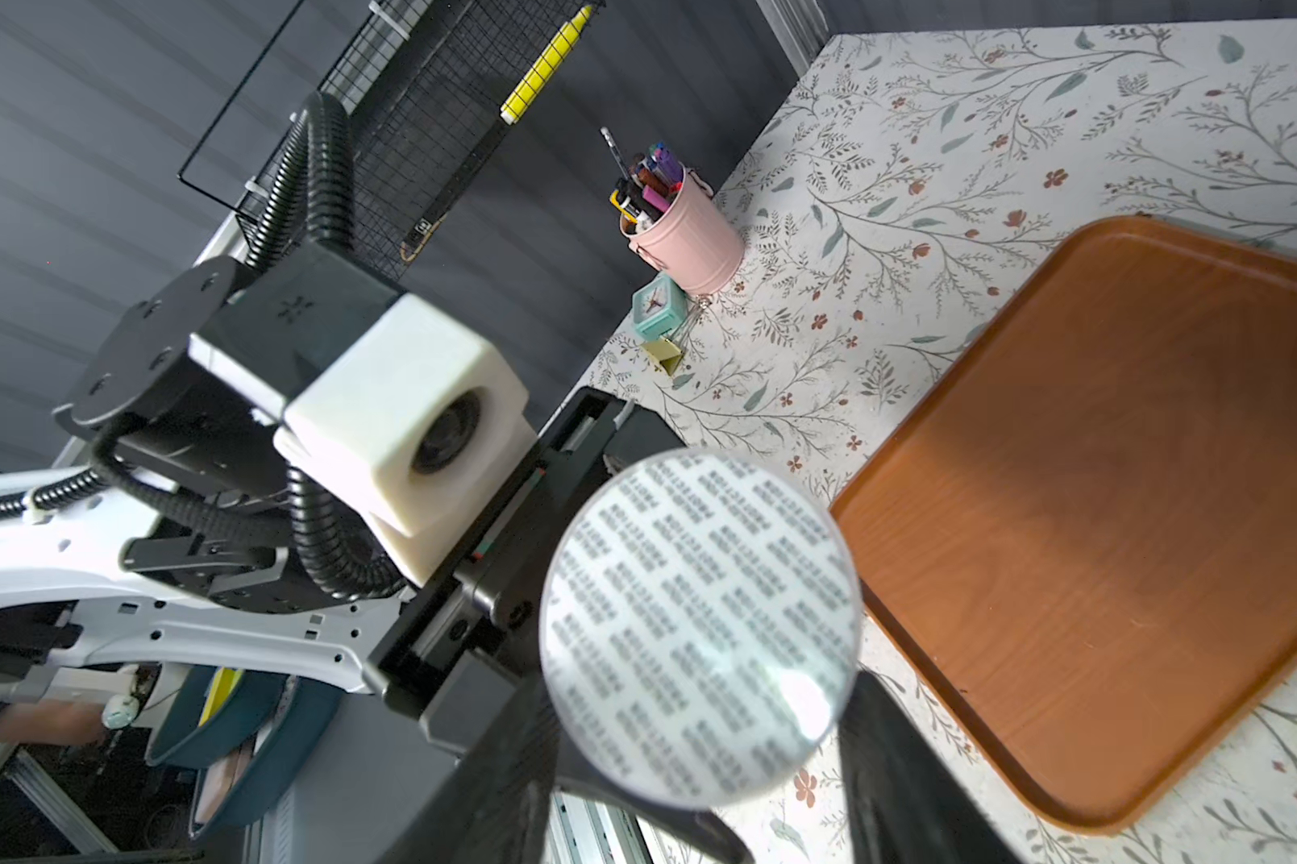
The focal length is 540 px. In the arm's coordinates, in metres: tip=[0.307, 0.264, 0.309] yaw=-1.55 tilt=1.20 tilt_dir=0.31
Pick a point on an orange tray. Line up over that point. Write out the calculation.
Orange tray: pixel (1199, 438)
Where the gripper would land: (709, 704)
Error right in the image ≈ 0.134 m
Error up in the image ≈ 0.146 m
Image right, in the arm's axes = (cos(yaw), sin(yaw)) = (cos(-1.55), sin(-1.55)) = (0.021, -1.000)
Image up, in the arm's axes = (-sin(yaw), cos(yaw)) = (1.000, 0.021)
Move = error right · image right + error up · image up = 0.134 · (0.021, -1.000) + 0.146 · (1.000, 0.021) = (0.149, -0.131) m
Goal = tip + move = (0.307, 0.264) + (0.149, -0.131) = (0.456, 0.133) m
Length of the move = √(0.149² + (-0.131)²) = 0.198 m
Lined up already (within 0.02 m)? 0.198 ≥ 0.02, so no
